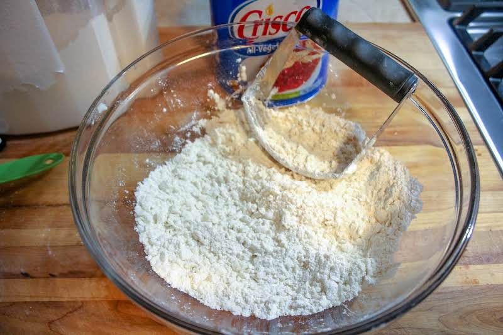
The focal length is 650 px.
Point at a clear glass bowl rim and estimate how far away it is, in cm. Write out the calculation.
Pixel: (348, 329)
Endpoints: (68, 188), (474, 225)
Size in the image = √((474 − 68)² + (225 − 188)²) = 408 px
True size ≈ 23.5 cm
Depth = focal length × true size ÷ size in the image = 650 × 23.5 ÷ 408 = 37.4 cm
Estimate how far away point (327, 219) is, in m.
0.426
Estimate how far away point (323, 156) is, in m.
0.468
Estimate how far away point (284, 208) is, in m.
0.430
